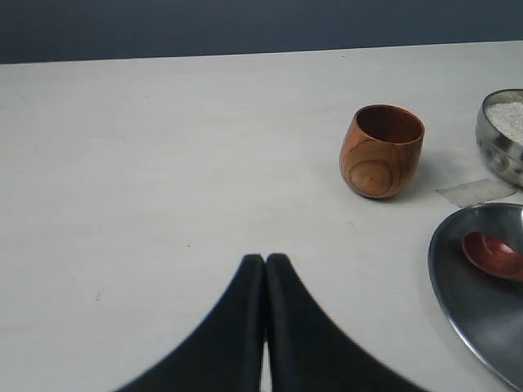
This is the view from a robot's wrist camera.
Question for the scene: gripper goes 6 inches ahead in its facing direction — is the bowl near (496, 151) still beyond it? Yes.
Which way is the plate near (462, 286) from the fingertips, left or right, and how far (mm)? Roughly 167 millimetres right for the plate near (462, 286).
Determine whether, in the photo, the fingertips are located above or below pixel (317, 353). In the photo, the fingertips are above pixel (317, 353).
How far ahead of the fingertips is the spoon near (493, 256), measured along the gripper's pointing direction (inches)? That'd be 8.2 inches.
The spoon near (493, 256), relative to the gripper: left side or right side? Hmm, right.
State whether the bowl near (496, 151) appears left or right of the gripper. Confirmed: right.
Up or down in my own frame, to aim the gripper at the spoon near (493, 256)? Go down.
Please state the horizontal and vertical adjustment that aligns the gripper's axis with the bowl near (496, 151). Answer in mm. Move 239 millimetres right and 48 millimetres down.
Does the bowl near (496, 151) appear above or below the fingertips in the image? The bowl near (496, 151) appears above the fingertips in the image.
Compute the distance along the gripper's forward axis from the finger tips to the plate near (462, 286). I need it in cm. The plate near (462, 286) is 18.6 centimetres ahead.
